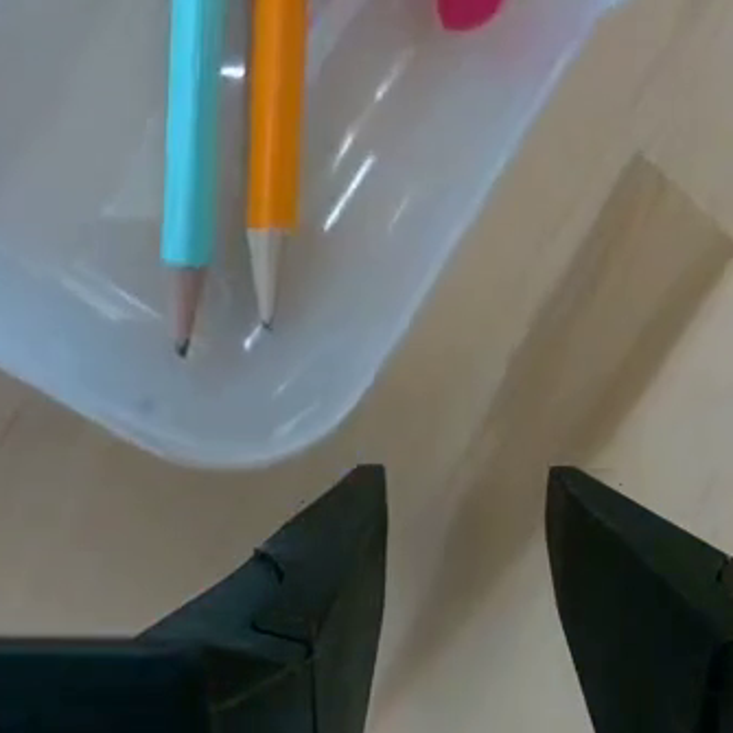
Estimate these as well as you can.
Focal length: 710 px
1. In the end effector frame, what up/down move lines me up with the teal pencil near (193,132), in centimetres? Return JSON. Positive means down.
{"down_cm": -5.4}
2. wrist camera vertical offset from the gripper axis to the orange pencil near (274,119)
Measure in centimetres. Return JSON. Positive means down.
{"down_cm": -5.6}
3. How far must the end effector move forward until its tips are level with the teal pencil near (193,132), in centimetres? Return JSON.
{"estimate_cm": 0.8}
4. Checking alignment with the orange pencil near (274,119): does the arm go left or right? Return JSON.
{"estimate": "left"}
